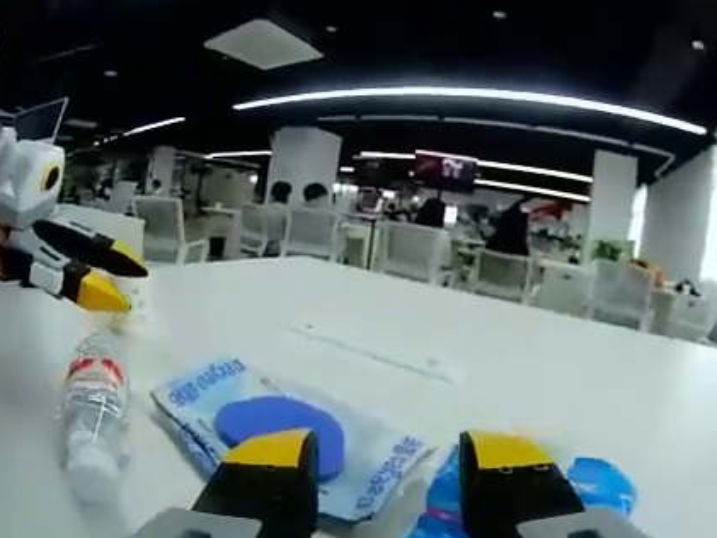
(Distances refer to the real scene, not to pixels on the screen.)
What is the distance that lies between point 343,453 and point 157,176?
218.10 inches

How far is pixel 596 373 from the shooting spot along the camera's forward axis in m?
0.488

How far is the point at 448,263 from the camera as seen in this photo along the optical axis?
2.828 m

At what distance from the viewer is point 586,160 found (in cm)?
437.7

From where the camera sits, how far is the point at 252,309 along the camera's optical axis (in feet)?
2.083

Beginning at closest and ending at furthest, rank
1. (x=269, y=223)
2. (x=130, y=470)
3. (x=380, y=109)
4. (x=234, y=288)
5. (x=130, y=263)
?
(x=130, y=470)
(x=130, y=263)
(x=234, y=288)
(x=269, y=223)
(x=380, y=109)

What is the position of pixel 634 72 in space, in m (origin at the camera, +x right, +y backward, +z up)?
(2.620, -2.326, 1.921)

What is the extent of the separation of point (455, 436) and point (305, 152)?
15.959 ft

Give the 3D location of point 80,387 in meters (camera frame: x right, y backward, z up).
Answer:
(-0.195, -0.187, -0.081)

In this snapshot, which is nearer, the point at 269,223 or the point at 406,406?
the point at 406,406

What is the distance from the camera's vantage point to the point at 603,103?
121.29 inches

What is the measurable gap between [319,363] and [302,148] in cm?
472.5

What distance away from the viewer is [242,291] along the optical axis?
742 mm

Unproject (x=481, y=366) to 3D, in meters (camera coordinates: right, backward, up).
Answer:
(0.178, -0.494, -0.143)

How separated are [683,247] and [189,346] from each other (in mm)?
4350

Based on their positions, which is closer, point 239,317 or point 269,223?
point 239,317

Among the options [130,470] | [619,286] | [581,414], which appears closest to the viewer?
[130,470]

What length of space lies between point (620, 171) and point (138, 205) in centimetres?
562.5

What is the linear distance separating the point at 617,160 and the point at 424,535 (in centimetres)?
554.7

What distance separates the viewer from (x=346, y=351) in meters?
0.494

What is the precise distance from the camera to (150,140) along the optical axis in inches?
189.58

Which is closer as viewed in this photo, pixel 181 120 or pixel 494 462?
pixel 494 462

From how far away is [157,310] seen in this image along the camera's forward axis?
1.753ft
